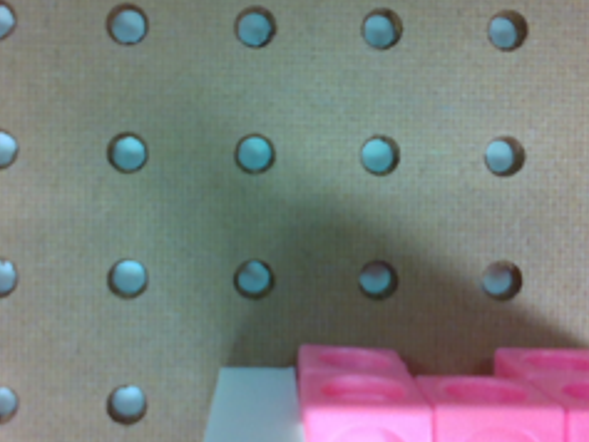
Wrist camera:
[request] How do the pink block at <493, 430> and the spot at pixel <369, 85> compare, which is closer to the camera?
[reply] pink block at <493, 430>
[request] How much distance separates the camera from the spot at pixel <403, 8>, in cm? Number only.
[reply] 15.3
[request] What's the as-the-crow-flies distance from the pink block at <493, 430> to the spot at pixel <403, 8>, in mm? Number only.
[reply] 82
